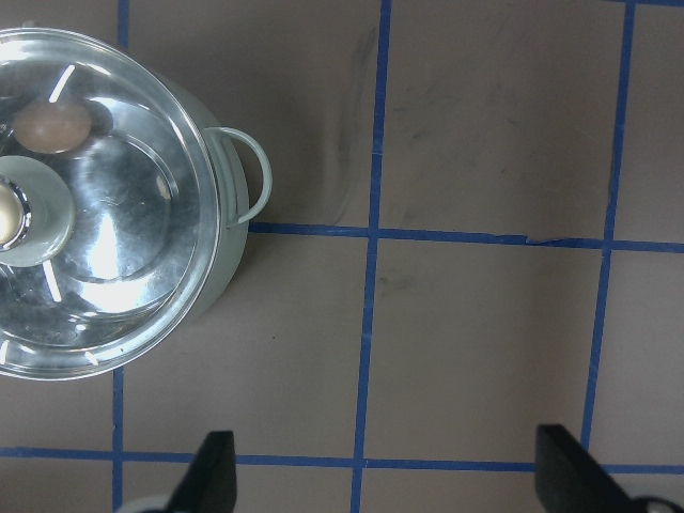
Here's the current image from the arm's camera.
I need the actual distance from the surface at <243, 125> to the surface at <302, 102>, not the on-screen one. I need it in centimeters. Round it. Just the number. 6
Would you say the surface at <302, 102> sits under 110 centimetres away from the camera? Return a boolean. true
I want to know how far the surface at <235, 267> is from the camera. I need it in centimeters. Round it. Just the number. 44
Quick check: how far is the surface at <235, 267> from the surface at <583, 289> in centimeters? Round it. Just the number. 34
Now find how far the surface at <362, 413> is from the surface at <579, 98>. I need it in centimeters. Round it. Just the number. 38
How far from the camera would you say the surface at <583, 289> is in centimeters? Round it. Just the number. 50
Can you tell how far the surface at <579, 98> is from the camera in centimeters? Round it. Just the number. 48
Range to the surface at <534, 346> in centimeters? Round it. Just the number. 50
